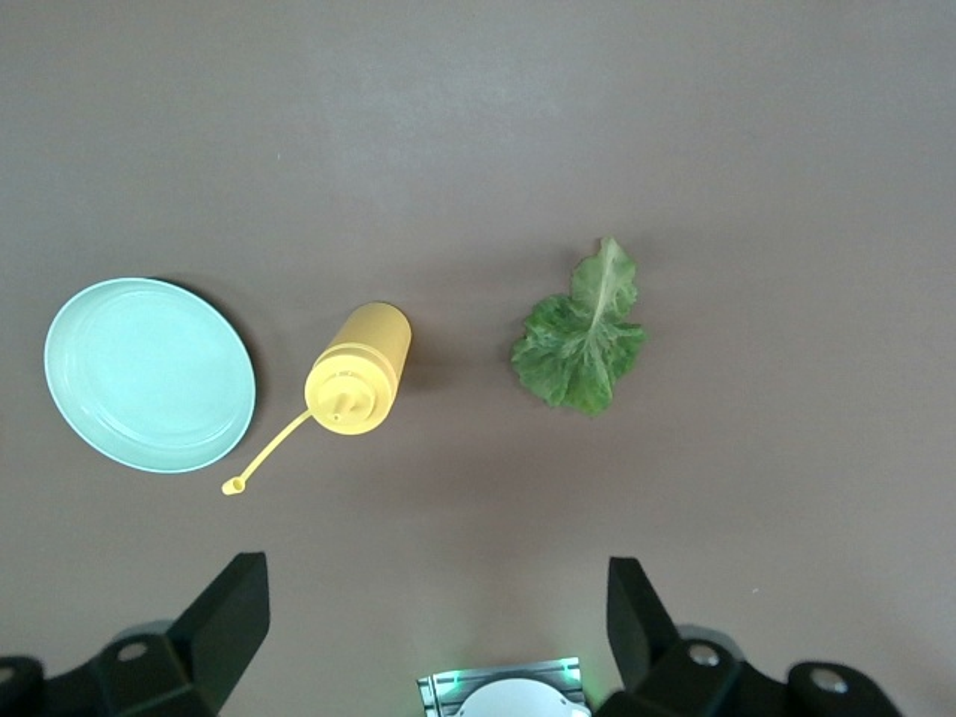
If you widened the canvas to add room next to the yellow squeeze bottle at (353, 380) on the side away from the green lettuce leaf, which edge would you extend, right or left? left
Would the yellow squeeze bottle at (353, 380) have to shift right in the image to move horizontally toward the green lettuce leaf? yes
